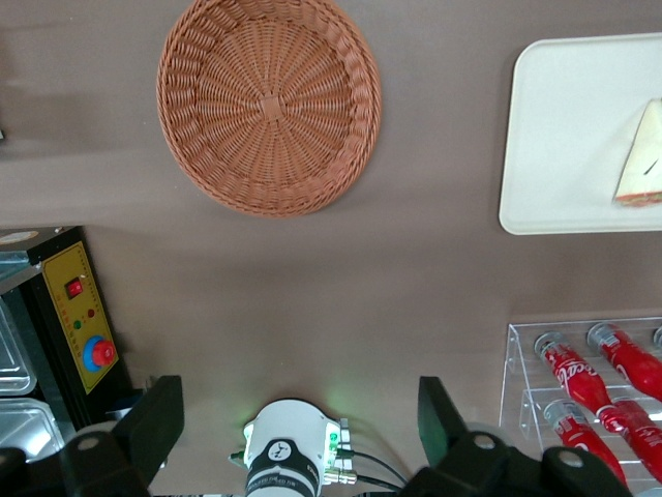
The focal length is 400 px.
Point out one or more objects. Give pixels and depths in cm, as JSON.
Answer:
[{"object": "sandwich", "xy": [643, 172], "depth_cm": 57.3}, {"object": "reddish-brown wicker basket", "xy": [269, 105], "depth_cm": 56.0}, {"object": "tray", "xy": [563, 123], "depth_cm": 56.0}]

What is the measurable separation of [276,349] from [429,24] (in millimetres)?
565

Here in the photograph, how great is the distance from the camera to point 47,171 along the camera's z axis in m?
0.624

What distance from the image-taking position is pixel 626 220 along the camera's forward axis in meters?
0.605

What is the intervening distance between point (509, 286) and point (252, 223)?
0.431 meters

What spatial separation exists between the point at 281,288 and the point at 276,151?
228 millimetres

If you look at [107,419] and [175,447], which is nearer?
[107,419]

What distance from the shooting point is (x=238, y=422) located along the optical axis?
0.796m

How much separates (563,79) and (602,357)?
0.462m

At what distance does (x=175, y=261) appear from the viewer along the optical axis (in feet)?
2.202

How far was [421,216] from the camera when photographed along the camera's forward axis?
0.623m

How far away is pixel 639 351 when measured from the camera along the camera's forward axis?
0.594 meters

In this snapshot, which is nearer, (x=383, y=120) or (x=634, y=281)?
(x=383, y=120)

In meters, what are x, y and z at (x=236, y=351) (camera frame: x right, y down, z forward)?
(-0.178, 0.178, 0.733)

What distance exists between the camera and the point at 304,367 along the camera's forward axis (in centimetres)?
73.8

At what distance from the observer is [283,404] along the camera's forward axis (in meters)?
0.738

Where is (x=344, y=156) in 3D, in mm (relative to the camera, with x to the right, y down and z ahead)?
(16, -136, 563)

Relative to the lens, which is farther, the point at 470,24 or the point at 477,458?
the point at 470,24
